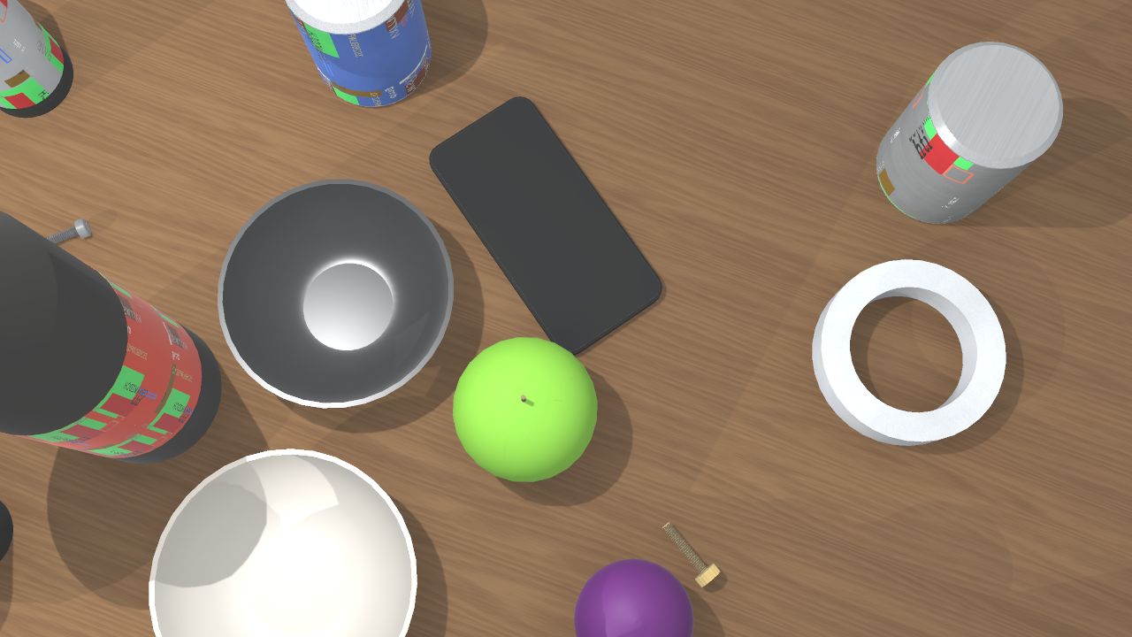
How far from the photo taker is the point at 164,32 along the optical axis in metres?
0.73

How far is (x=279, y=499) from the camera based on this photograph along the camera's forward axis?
0.66 meters

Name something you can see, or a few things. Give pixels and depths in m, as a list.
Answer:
- bowl (335, 293): 0.695 m
- bolt (689, 553): 0.660 m

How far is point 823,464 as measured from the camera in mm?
681

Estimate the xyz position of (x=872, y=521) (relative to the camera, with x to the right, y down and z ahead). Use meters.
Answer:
(0.183, 0.121, 0.674)

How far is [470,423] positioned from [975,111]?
0.32 meters

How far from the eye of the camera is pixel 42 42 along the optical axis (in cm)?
68.5

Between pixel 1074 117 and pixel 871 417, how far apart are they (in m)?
0.25

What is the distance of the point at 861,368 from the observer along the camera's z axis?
2.274 feet

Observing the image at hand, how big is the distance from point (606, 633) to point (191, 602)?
23.8 centimetres

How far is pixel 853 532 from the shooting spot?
2.205 feet

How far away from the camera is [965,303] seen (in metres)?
0.68

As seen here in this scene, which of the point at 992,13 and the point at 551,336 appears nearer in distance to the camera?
the point at 551,336

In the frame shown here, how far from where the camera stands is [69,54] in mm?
731

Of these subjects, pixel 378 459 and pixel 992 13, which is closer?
pixel 378 459

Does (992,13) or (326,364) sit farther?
(992,13)

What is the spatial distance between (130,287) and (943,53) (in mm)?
540

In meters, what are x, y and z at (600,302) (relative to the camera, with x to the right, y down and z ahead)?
(0.021, -0.010, 0.692)
